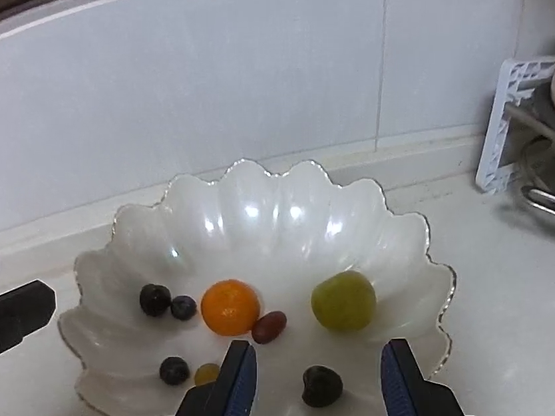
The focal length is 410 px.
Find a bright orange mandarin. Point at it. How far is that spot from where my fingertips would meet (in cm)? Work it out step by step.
Where the fingertips would meet: pixel (321, 353), depth ≈ 12.9 cm
Bright orange mandarin: pixel (229, 303), depth ≈ 29.7 cm
Ahead = object depth - fingertip depth = 29.7 - 12.9 = 16.8 cm
Right of the fingertips ≈ -6.7 cm
Down from the fingertips ≈ 1.1 cm
Distance = sqrt(ahead^2 + right^2 + down^2) = sqrt(16.8^2 + (-6.7)^2 + 1.1^2) = 18.1 cm
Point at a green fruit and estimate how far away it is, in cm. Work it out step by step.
Location: (343, 300)
Edges: (316, 317), (373, 289)
Span in the image = sqrt((373 - 316)^2 + (317 - 289)^2) = 64 px
Physical span ≈ 4.7 cm
Distance from the camera = focal length * physical span / span in the image = 410 * 4.7 / 64 = 30.1 cm
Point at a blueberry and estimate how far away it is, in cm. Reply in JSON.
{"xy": [154, 297], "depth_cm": 31.3}
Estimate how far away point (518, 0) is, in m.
0.37
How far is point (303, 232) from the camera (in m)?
0.38
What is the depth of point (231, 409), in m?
0.09
